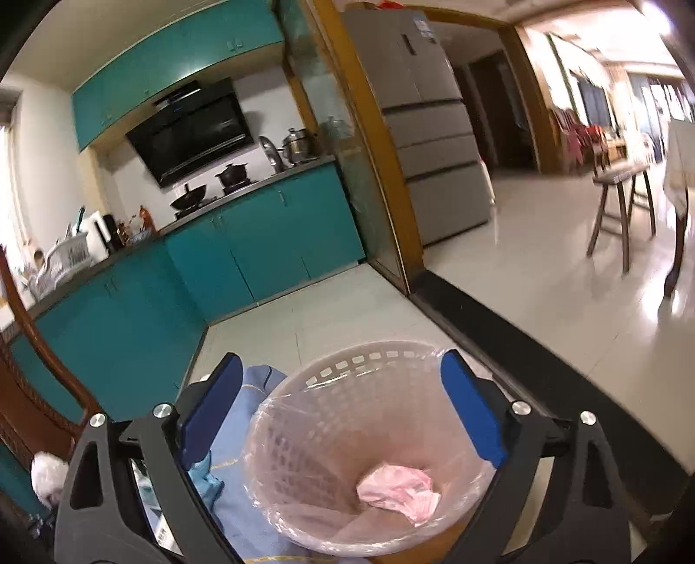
<question>Say the depth of the point at (503, 183).
(A) 277 centimeters (B) 140 centimeters</question>
<answer>(A)</answer>
<question>What is the depth value of the point at (544, 384)?
(A) 60 centimeters (B) 18 centimeters (C) 33 centimeters</question>
<answer>(A)</answer>
<question>what's the real distance the point at (503, 183) to the point at (524, 186)
(A) 16 centimeters (B) 32 centimeters (C) 63 centimeters</question>
<answer>(B)</answer>
<question>The point at (527, 111): less than 500 centimeters from camera?
(A) No (B) Yes</question>
<answer>(B)</answer>
<question>If you measured from the camera, would the point at (560, 182) or the point at (276, 252) be closer?
(A) the point at (276, 252) (B) the point at (560, 182)</question>
<answer>(A)</answer>
<question>Is it more than 100 centimeters from the camera to the point at (524, 186)?
(A) No (B) Yes</question>
<answer>(B)</answer>
